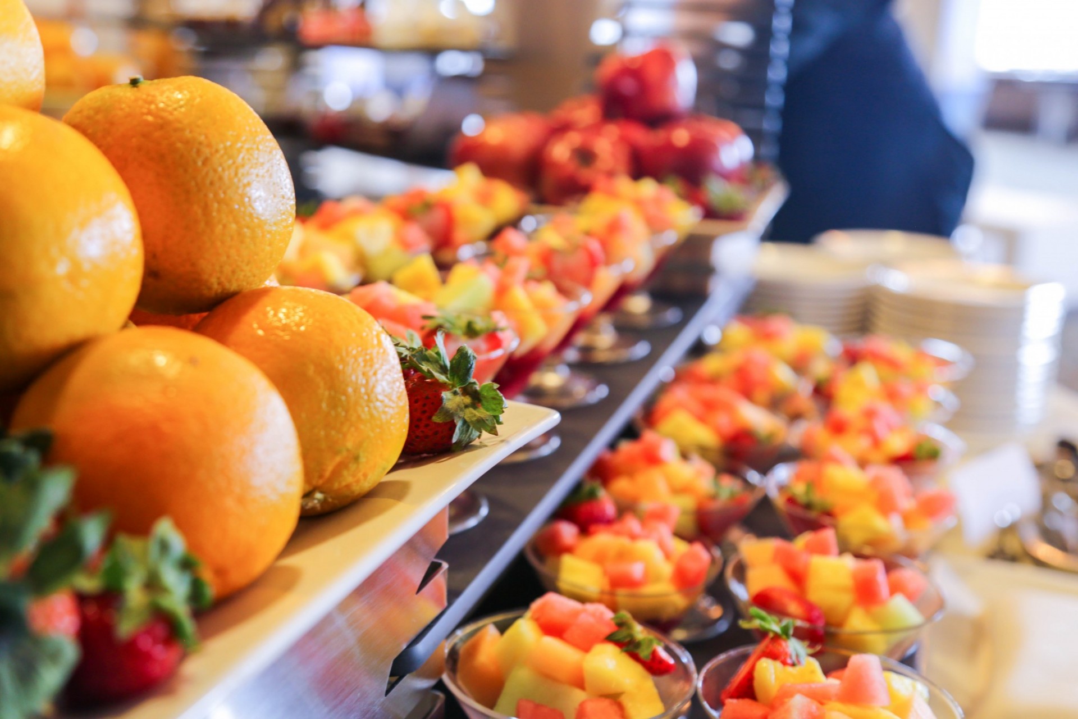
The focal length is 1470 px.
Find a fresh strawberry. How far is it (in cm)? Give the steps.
Position in the image: (136, 617)
Edges: (93, 705), (175, 526)
Span in the image = √((175 − 93)² + (705 − 526)²) = 197 px
True span ≈ 5.1 cm
Distance from the camera = focal length × true span ÷ span in the image = 1470 × 5.1 ÷ 197 = 38.1 cm
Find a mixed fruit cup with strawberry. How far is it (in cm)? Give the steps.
Position in the image: (835, 592)
Edges: (730, 564), (935, 620)
Span in the image = √((935 − 730)² + (620 − 564)²) = 213 px
True span ≈ 9.6 cm
Distance from the camera = focal length × true span ÷ span in the image = 1470 × 9.6 ÷ 213 = 66.3 cm
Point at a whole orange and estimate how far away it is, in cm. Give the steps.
Position in the image: (176, 443)
Edges: (59, 361), (295, 527)
Span in the image = √((295 − 59)² + (527 − 361)²) = 289 px
True span ≈ 7.9 cm
Distance from the camera = focal length × true span ÷ span in the image = 1470 × 7.9 ÷ 289 = 40.2 cm
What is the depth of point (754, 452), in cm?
85.9
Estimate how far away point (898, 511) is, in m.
0.780
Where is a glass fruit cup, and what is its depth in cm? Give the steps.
Position in the image: (852, 637)
Edges: (731, 594), (938, 620)
Span in the image = √((938 − 731)² + (620 − 594)²) = 209 px
True span ≈ 9.2 cm
Distance from the camera = focal length × true span ÷ span in the image = 1470 × 9.2 ÷ 209 = 64.7 cm
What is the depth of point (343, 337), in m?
0.449
